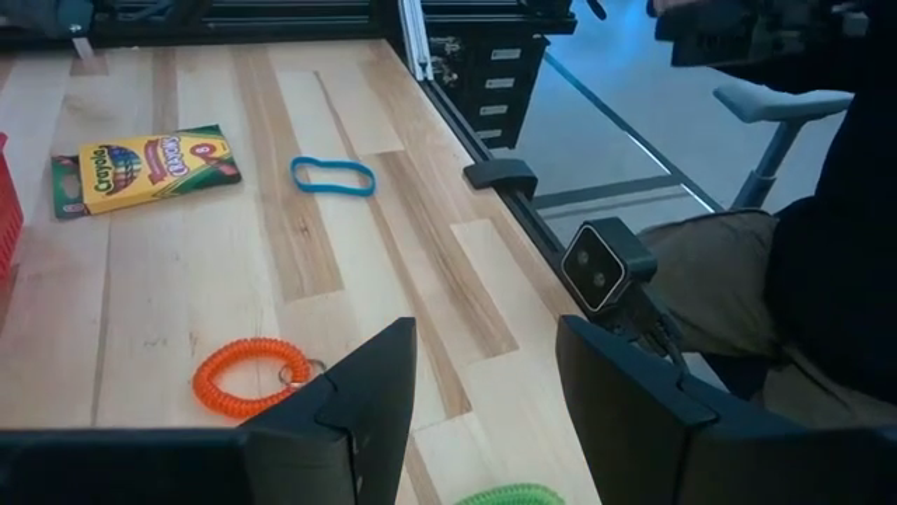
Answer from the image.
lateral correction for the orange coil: left by 0.12 m
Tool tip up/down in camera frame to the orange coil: down
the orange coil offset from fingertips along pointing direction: 0.12 m
